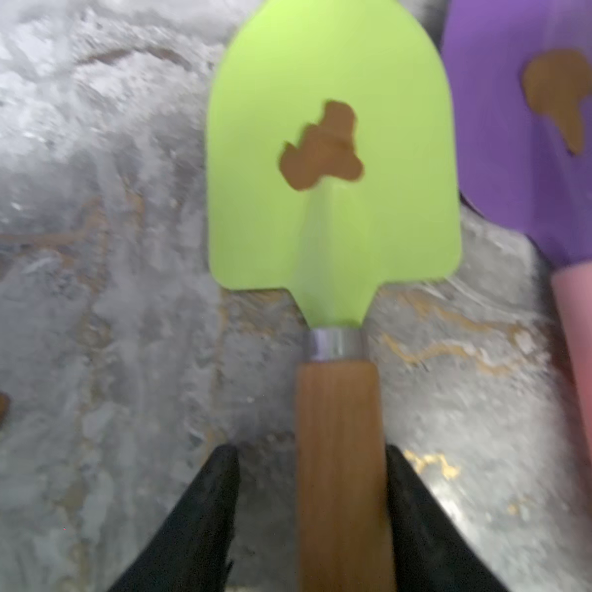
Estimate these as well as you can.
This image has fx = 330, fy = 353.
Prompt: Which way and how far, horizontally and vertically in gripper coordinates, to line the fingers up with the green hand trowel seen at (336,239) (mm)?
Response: 7 millimetres to the right; 56 millimetres up

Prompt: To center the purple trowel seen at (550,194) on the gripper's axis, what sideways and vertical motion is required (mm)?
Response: 73 millimetres to the right; 64 millimetres up

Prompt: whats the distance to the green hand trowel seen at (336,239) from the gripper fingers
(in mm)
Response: 62 millimetres

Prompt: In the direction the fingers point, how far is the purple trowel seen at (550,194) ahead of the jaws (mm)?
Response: 39 millimetres

